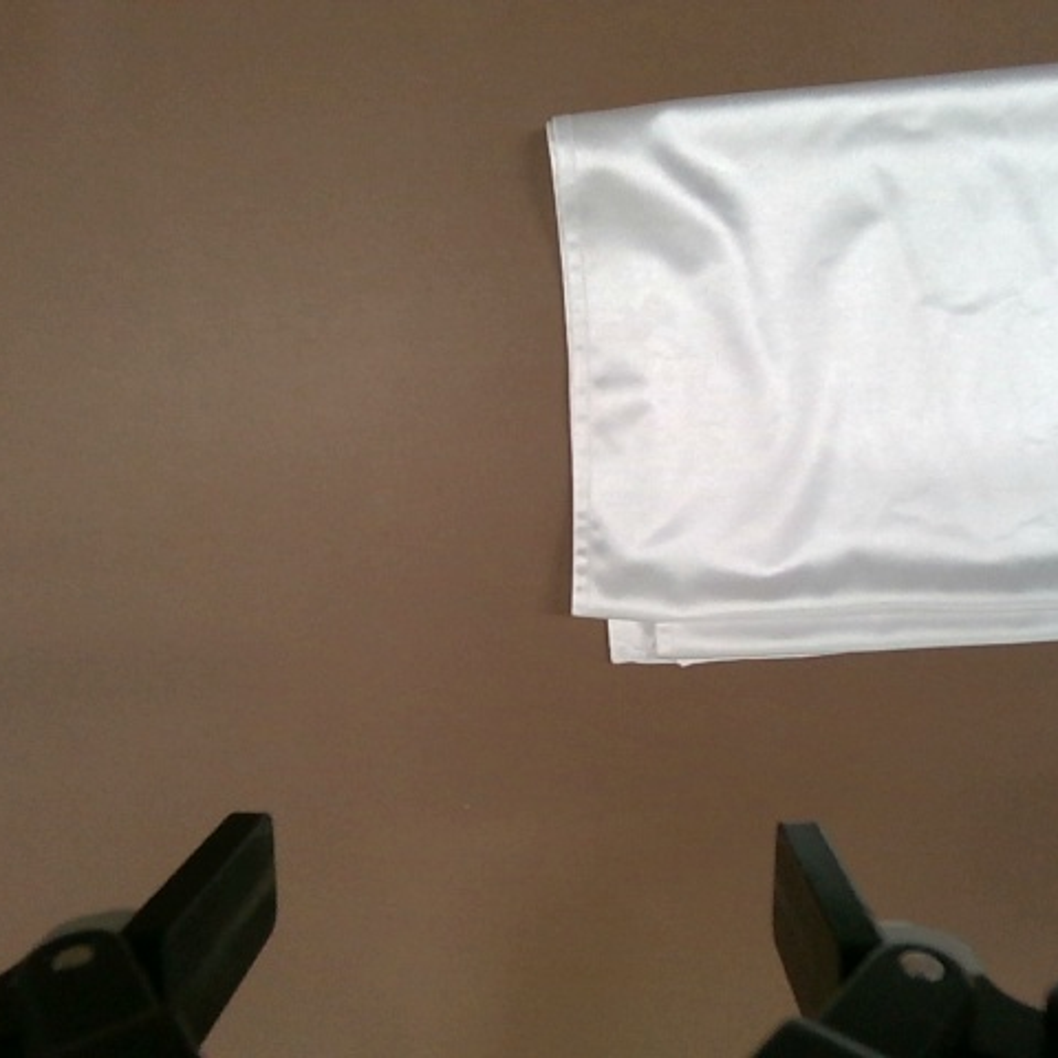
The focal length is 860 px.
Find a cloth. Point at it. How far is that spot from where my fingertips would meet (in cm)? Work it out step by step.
Where the fingertips would meet: pixel (526, 861), depth ≈ 16.4 cm
Cloth: pixel (922, 347), depth ≈ 53.8 cm
Ahead = object depth − fingertip depth = 53.8 − 16.4 = 37.4 cm
Right of the fingertips ≈ 22.7 cm
Down from the fingertips ≈ -18.3 cm
Distance = √(ahead² + right² + down²) = √(37.4² + 22.7² + (-18.3)²) = 47.4 cm
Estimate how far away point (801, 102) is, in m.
0.515
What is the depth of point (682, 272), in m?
0.536
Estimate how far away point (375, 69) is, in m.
0.532
